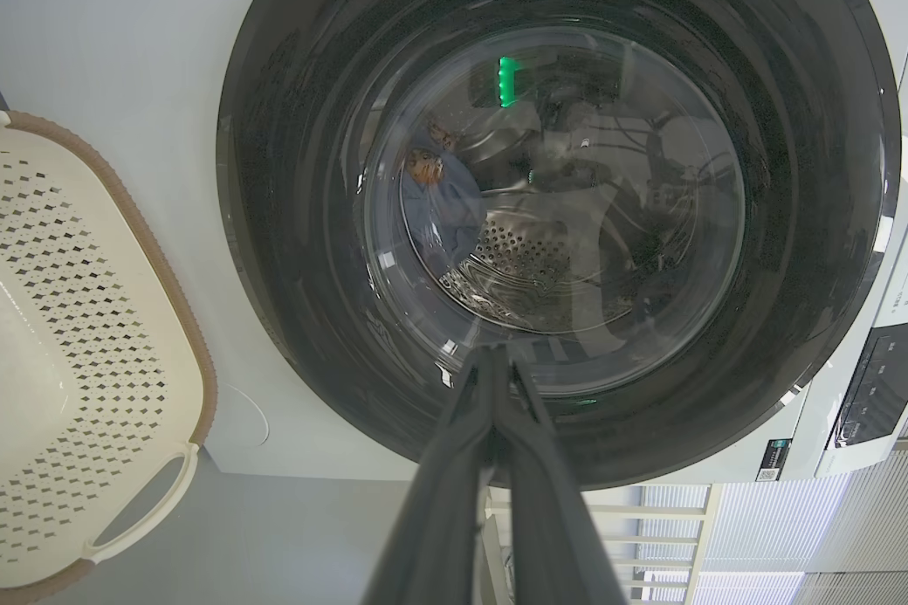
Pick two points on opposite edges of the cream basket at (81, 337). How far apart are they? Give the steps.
Actual size ≈ 29.5 cm
Edges: (81, 140), (81, 575)
Size in pixels = 575 - 140 = 435 px
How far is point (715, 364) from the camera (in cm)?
33.3
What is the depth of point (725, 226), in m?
0.315
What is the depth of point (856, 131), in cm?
23.6
